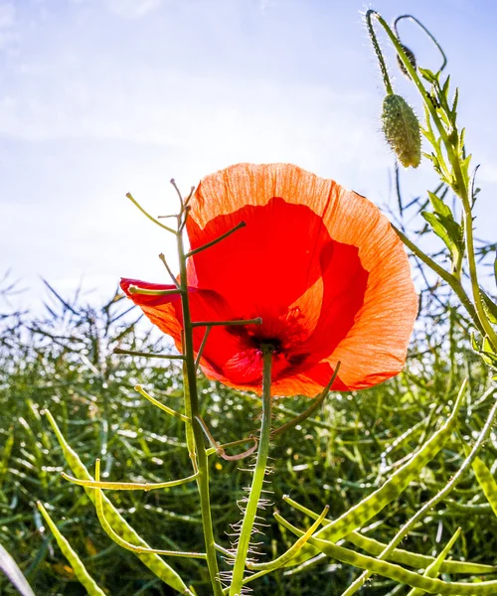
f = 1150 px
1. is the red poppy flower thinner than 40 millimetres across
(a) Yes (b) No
b
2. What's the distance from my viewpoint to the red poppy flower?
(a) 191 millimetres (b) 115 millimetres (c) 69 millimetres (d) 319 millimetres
d
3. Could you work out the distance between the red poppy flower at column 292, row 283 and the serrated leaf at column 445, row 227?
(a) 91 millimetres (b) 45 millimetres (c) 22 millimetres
b
